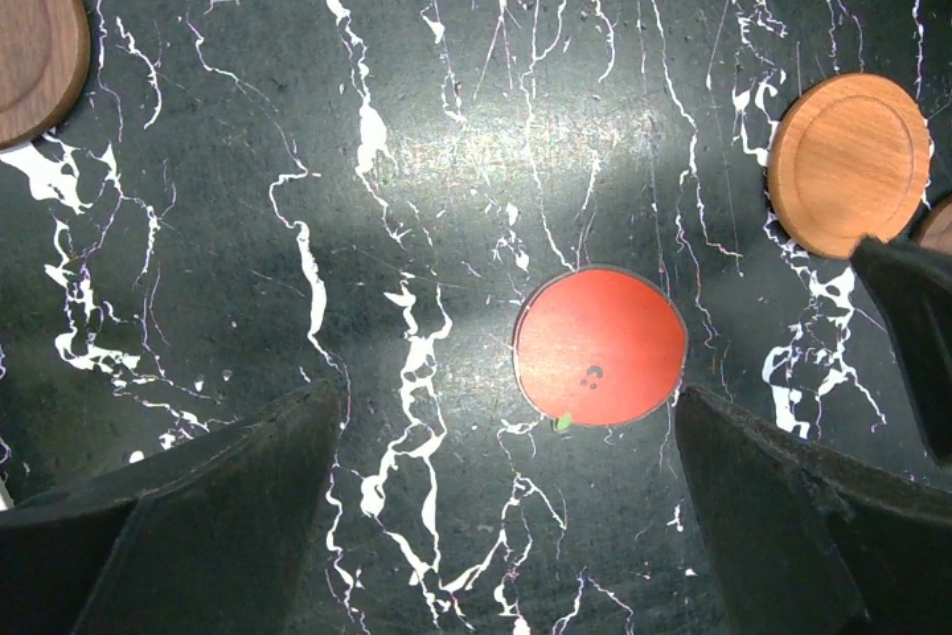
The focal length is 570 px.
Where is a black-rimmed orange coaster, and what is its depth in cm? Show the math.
Position in the image: (600, 338)
Edge pixels: (515, 346), (685, 346)
Size in the image = 685 - 515 = 170 px
Physical size ≈ 8.7 cm
Depth = focal length · physical size / size in the image = 570 · 8.7 / 170 = 29.2 cm
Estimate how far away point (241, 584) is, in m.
0.096
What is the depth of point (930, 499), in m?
0.073
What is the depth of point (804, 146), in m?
0.277
